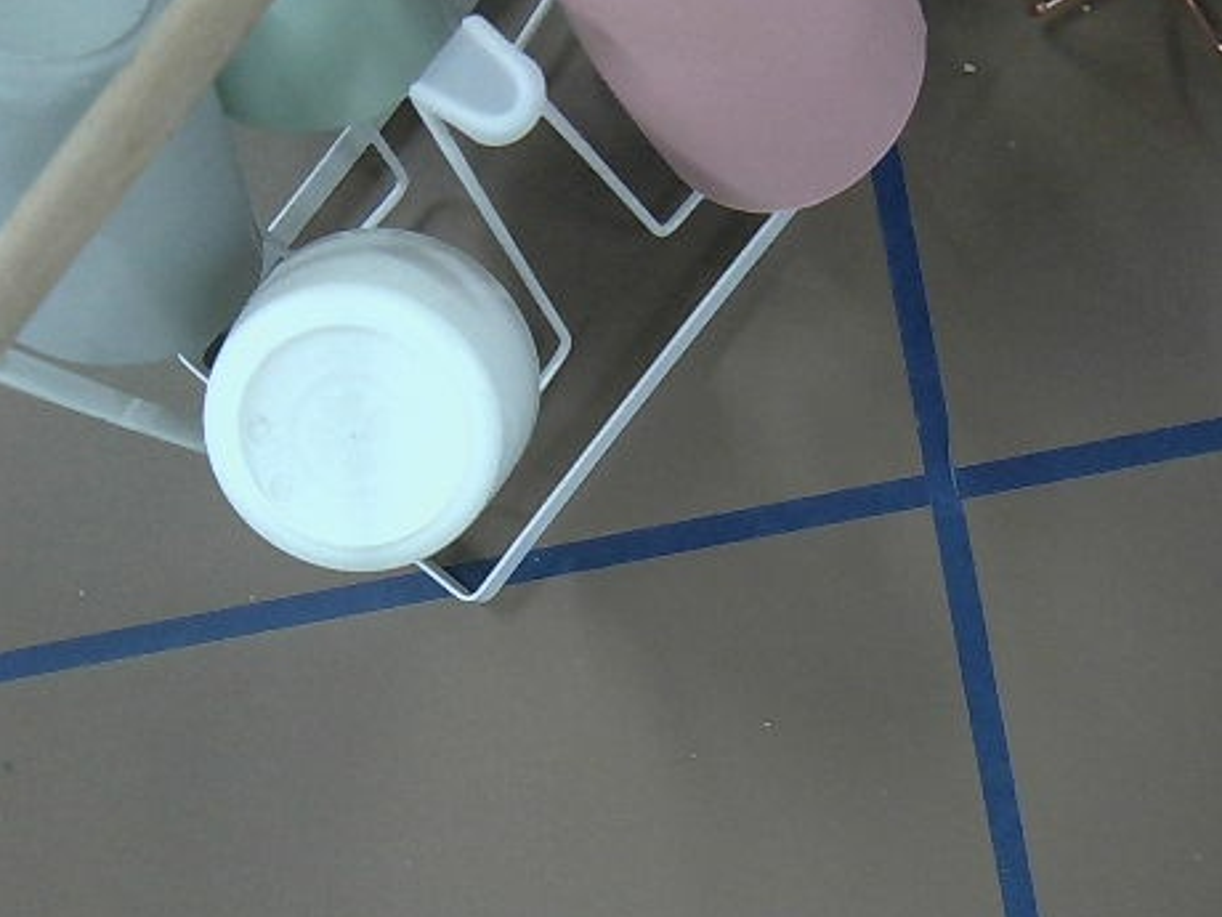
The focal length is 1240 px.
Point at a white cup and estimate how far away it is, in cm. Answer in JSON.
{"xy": [373, 402], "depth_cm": 23.9}
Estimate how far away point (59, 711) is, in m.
0.417
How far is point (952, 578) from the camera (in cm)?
38.1
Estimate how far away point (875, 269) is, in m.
0.384
